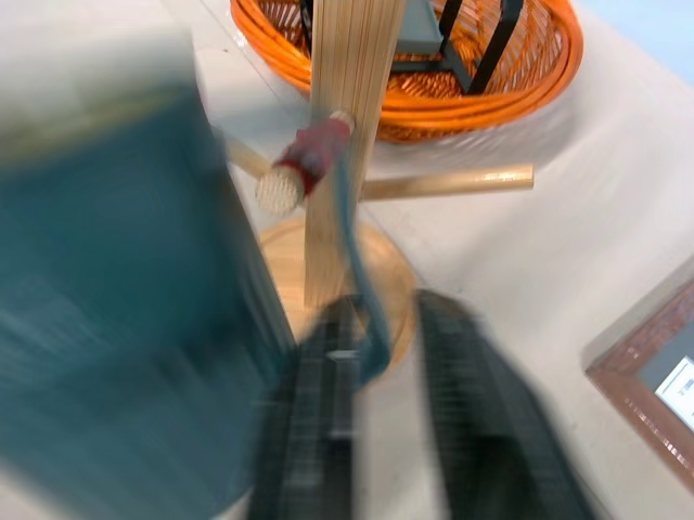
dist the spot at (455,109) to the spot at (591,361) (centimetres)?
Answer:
Approximately 17.4 centimetres.
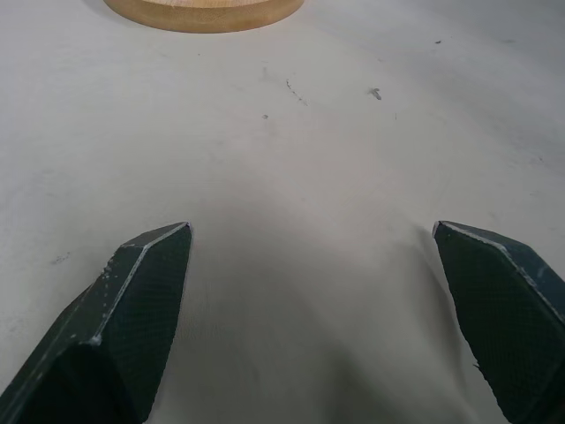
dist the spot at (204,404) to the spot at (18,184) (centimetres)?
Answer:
Approximately 9.4 centimetres.
